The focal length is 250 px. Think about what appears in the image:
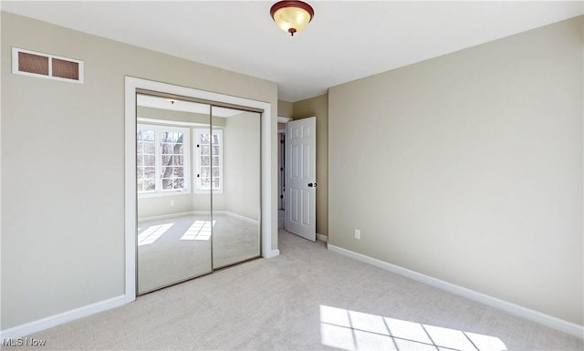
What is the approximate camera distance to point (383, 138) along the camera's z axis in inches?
128

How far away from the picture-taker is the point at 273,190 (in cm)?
363

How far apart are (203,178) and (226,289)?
4.28 ft

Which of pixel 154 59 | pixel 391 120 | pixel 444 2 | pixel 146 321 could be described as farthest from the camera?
pixel 391 120

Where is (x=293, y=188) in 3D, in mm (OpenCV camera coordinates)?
(26, 238, 4711)

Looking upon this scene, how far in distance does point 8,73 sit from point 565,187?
4.44 metres

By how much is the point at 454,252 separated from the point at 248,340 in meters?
2.22

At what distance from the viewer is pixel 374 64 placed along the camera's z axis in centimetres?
295

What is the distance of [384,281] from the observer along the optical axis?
2.91 meters

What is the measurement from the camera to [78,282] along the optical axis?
222 cm

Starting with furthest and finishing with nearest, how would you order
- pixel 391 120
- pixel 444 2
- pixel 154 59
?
pixel 391 120, pixel 154 59, pixel 444 2

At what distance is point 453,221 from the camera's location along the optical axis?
8.75 feet

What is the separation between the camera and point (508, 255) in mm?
2328

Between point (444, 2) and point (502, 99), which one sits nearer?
point (444, 2)

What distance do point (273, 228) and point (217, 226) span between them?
804 mm

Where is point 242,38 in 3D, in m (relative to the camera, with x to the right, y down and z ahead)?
(-0.46, -1.27, 2.34)

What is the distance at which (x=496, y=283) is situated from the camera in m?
2.39

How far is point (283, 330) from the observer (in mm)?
2045

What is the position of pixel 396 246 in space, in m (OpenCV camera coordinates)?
(1.30, 0.89, 3.15)

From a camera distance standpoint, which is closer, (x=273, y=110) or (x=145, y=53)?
(x=145, y=53)

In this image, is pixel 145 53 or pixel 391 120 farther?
pixel 391 120

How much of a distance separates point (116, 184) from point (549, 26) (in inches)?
158

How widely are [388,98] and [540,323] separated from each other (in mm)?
2622
